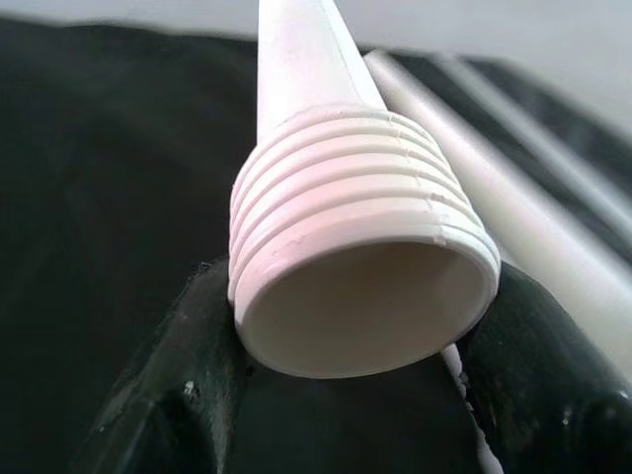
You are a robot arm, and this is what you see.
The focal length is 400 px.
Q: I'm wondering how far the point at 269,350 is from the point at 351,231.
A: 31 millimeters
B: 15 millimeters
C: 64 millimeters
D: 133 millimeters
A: A
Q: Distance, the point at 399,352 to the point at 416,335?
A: 5 millimeters
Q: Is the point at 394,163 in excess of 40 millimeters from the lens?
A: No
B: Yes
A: B
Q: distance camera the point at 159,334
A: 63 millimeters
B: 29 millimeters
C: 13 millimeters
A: A
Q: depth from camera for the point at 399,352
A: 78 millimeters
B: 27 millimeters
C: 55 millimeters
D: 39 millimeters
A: A
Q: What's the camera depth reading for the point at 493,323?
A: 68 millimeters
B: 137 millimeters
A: A
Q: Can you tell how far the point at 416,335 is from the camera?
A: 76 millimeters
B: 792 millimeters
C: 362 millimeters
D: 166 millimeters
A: A
